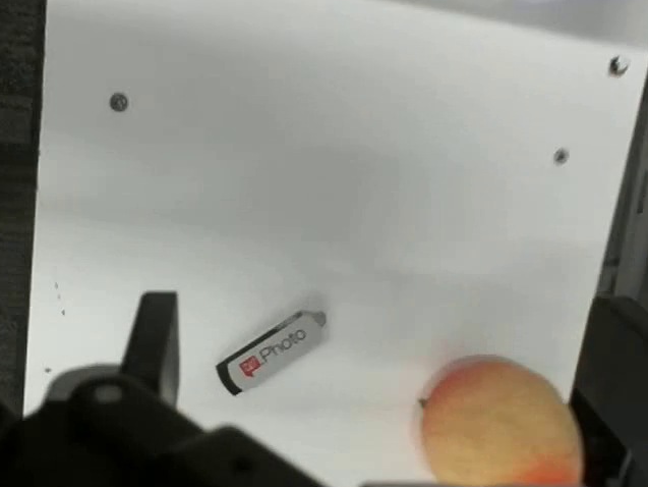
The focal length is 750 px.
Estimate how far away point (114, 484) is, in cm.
11.4
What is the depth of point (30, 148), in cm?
108.0
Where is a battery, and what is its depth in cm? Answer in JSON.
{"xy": [297, 334], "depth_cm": 36.6}
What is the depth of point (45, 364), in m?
0.352
